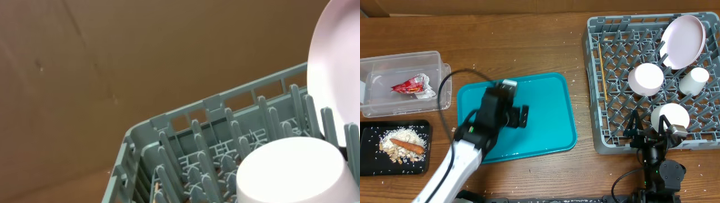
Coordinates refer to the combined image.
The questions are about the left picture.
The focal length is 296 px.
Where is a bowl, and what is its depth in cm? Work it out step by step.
Pixel: (296, 190)
Edge pixels: (236, 192), (359, 192)
Apparent size = 359 - 236 = 123 px
Real size: about 10.7 cm
Depth = focal length * real size / apparent size = 296 * 10.7 / 123 = 25.7 cm
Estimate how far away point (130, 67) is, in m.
0.566
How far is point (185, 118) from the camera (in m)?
0.511
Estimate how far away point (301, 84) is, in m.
0.493
